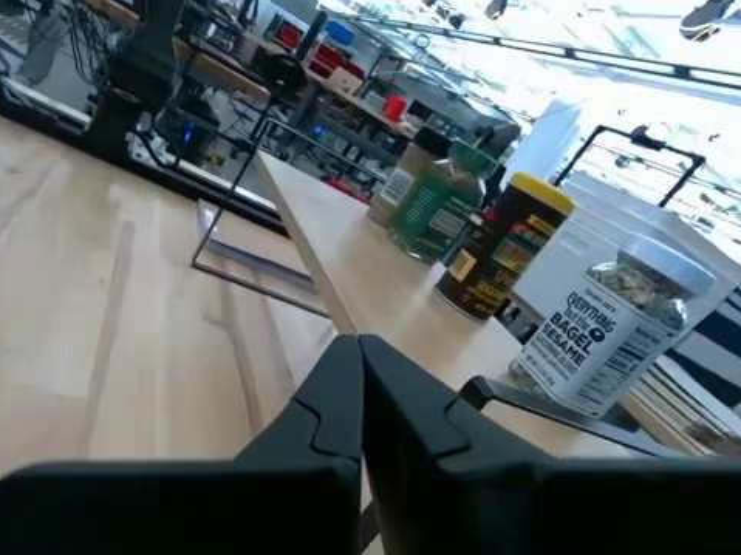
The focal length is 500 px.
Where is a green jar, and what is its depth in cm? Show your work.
Location: (447, 197)
Opposite edges: (417, 183), (466, 218)
Span in the image = sqrt((466 - 417)^2 + (218 - 183)^2) = 60 px
True span: about 5.4 cm
Distance from the camera = focal length * true span / span in the image = 500 * 5.4 / 60 = 45.0 cm
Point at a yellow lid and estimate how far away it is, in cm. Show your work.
Location: (526, 181)
Opposite edges: (513, 175), (573, 208)
Span in the image = sqrt((573 - 513)^2 + (208 - 175)^2) = 68 px
True span: about 4.8 cm
Distance from the camera = focal length * true span / span in the image = 500 * 4.8 / 68 = 35.3 cm
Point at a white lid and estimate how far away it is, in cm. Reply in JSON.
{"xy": [681, 269], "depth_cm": 25.5}
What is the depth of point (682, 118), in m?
4.204
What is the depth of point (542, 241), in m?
0.371
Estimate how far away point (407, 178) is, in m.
0.504
